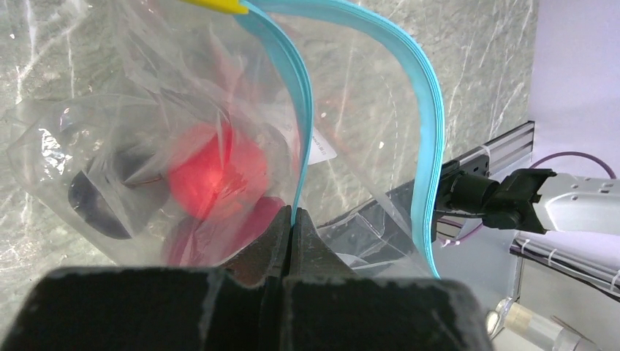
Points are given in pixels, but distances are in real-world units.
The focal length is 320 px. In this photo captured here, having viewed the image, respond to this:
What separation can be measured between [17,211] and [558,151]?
33.36 inches

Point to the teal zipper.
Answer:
(302,110)

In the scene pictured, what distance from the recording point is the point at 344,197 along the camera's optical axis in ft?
1.344

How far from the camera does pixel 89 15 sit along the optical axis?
226 millimetres

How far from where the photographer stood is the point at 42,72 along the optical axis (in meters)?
0.219

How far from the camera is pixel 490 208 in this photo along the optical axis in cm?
45.5

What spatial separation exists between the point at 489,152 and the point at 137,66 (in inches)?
23.05

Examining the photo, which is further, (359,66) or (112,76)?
(359,66)

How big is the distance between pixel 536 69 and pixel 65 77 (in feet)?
2.487

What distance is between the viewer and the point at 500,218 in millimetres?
438

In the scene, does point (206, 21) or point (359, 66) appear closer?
point (206, 21)

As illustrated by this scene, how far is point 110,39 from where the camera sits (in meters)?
0.236

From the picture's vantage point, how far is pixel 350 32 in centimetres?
35.6

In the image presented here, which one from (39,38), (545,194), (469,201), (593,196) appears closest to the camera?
(39,38)

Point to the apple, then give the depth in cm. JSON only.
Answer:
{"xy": [213, 172], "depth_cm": 27.6}

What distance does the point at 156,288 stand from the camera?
0.108 ft

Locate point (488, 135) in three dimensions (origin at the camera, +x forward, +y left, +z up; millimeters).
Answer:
(580, -332, 77)

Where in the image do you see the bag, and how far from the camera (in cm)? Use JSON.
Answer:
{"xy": [139, 110], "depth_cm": 25.6}

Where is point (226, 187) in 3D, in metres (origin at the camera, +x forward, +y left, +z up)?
(0.285, 0.075, -0.009)

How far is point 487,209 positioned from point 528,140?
0.322 meters
